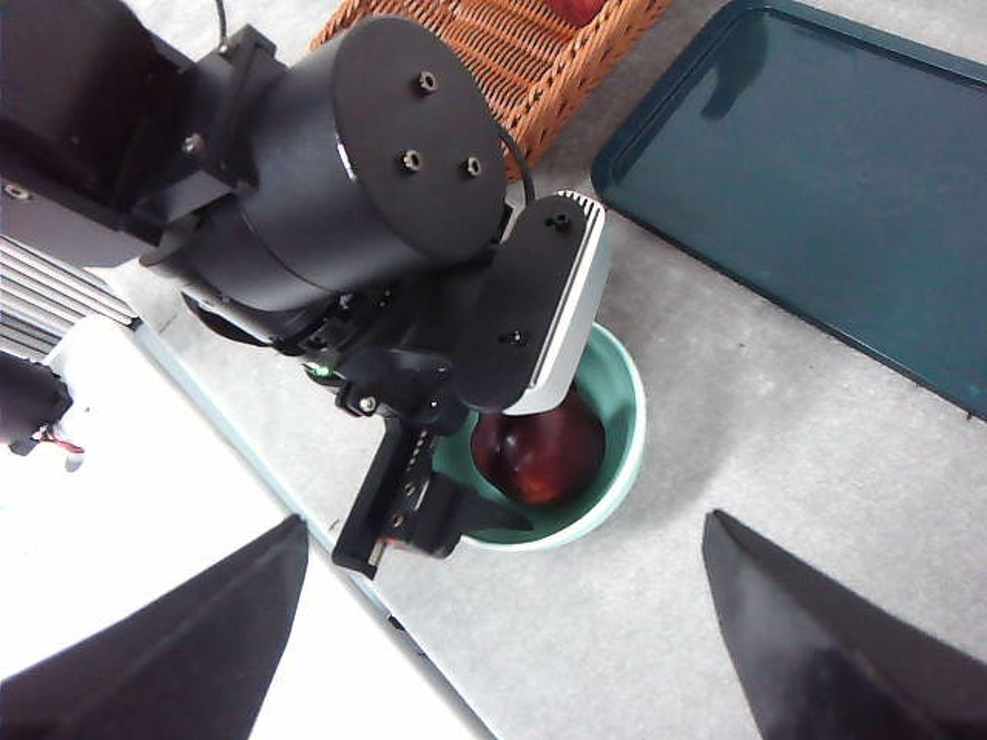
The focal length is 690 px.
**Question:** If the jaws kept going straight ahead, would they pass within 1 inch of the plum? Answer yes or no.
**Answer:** No

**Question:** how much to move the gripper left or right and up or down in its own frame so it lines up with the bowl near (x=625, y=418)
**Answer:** Right by 2.1 inches and down by 2.5 inches

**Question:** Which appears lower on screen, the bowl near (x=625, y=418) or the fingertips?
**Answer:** The fingertips

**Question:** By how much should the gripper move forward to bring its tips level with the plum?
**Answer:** 6.6 inches

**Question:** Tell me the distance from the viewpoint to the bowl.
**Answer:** 12.4 inches

